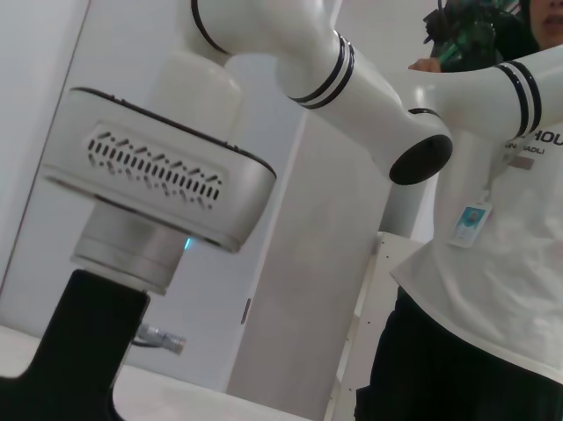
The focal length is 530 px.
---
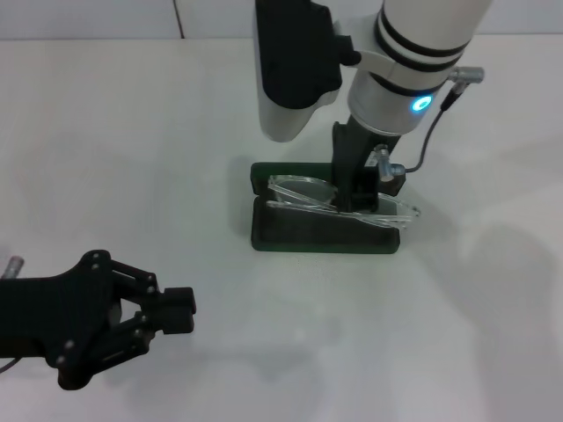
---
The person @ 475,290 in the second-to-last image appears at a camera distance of 3.4 ft.
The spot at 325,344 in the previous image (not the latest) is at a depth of 6.3 ft.
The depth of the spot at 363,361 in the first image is 6.3 ft.
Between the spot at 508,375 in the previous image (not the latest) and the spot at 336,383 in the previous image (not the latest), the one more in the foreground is the spot at 508,375 in the previous image (not the latest).
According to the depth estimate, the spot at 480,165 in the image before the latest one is 3.5 ft from the camera.
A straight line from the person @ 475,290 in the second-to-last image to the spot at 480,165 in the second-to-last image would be 0.8 ft long.
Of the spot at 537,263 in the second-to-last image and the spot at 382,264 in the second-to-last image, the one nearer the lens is the spot at 537,263 in the second-to-last image.
